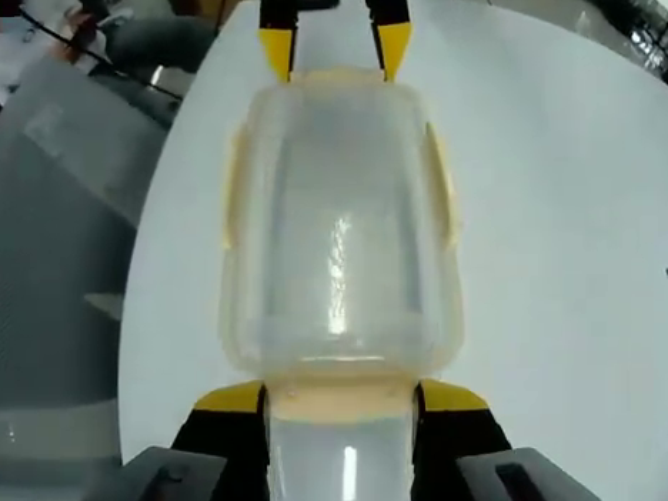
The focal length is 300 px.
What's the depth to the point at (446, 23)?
That's 33.0 cm.
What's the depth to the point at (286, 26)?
That's 14.1 cm.
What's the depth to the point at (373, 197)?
That's 17.8 cm.
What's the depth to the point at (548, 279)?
That's 20.8 cm.
